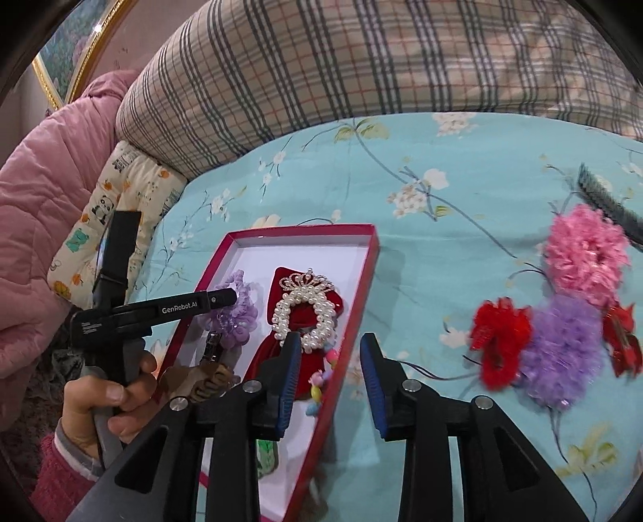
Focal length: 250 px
<question>Could you estimate how far the spot at (253, 218) is from the camera? Reply in plain English.</question>
<answer>0.324 metres from the camera.</answer>
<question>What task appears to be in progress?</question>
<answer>Sorting hair accessories into a tray.</answer>
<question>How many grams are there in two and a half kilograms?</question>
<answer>There are 2,500 grams in two and a half kilograms.</answer>
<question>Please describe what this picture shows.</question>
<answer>Two black grippers, one of them held by a hand, are positioned over a red-rimmed tray of hair accessories on a light blue floral bed cover, with more colourful accessories lying to the right and pillows behind.</answer>
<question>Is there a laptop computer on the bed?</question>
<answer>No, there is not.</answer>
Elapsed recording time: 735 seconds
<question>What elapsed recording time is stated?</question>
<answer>The stated elapsed recording time is 735 seconds.</answer>
<question>How far are the spot at (261, 278) and the plaid pillow seen at (321, 72) from each other? Reply in plain English.</question>
<answer>0.298 metres or so.</answer>
